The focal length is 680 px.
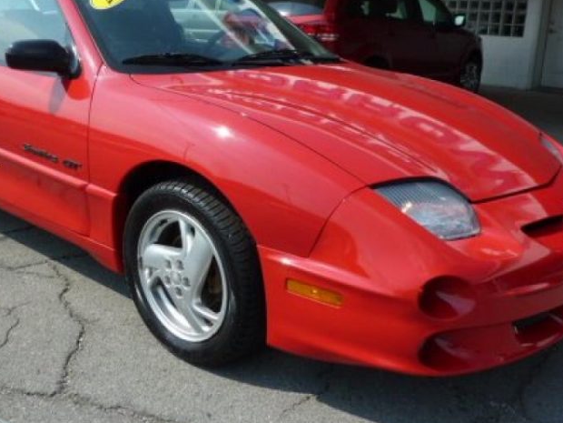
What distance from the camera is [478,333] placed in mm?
2111

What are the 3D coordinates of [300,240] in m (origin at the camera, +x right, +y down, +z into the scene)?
(0.06, 0.09, 2.14)

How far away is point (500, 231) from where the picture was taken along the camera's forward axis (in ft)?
7.15

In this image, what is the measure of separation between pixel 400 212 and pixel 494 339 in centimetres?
49

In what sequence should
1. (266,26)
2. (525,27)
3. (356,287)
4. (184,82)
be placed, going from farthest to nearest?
1. (525,27)
2. (266,26)
3. (184,82)
4. (356,287)

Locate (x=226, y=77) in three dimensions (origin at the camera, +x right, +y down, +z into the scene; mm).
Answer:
(-233, -565, 2827)

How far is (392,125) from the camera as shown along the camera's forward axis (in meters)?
2.51

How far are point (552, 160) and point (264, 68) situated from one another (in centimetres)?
128

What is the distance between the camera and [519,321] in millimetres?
2220

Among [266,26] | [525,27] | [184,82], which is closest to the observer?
[184,82]

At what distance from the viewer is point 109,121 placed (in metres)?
2.63

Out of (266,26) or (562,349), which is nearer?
(562,349)

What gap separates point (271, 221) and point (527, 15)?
9.98 m

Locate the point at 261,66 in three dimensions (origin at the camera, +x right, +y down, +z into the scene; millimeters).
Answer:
(-91, -670, 3107)

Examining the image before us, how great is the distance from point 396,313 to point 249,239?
552mm

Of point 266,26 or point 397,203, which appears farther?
point 266,26

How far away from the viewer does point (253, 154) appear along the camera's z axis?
87.8 inches

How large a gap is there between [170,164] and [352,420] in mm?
1110

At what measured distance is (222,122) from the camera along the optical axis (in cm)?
235

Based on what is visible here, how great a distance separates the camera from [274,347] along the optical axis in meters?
2.59

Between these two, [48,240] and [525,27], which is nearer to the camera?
[48,240]

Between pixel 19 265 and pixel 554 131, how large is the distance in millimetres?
5960

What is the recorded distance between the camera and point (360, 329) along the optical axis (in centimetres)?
211
